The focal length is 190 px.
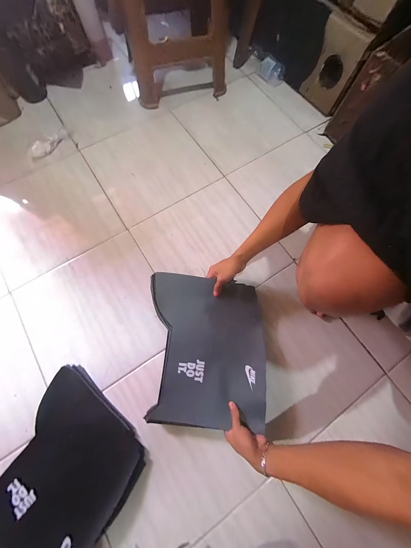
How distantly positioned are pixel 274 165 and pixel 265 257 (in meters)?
0.371

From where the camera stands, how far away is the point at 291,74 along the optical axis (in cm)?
75.5

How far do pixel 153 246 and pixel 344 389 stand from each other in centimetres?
67.6

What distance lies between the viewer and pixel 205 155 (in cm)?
71.2

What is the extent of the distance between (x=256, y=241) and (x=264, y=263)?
0.576 ft

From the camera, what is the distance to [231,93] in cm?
79.7

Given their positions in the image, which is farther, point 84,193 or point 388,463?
point 84,193

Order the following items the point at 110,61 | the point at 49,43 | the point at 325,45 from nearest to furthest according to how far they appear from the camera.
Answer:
the point at 325,45, the point at 49,43, the point at 110,61

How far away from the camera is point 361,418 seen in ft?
1.597

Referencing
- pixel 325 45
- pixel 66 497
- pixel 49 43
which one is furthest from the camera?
pixel 49 43

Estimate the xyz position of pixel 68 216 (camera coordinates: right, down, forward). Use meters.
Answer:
(-0.492, -0.206, 0.678)

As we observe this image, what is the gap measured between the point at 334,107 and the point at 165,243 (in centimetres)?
82.0

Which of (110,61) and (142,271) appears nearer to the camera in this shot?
(142,271)

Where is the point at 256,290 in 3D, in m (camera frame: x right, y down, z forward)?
(0.156, 0.049, 0.578)

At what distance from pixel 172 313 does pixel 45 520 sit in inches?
20.30

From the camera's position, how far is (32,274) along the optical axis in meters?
0.596

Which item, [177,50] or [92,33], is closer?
[177,50]

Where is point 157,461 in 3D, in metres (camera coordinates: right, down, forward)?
(-0.116, 0.451, 0.457)

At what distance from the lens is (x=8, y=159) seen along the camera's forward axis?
0.669 metres

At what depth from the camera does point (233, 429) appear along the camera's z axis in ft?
1.384

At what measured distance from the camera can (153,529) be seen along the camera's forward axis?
1.372 ft

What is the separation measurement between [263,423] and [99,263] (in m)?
0.636

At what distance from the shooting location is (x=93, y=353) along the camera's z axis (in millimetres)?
540
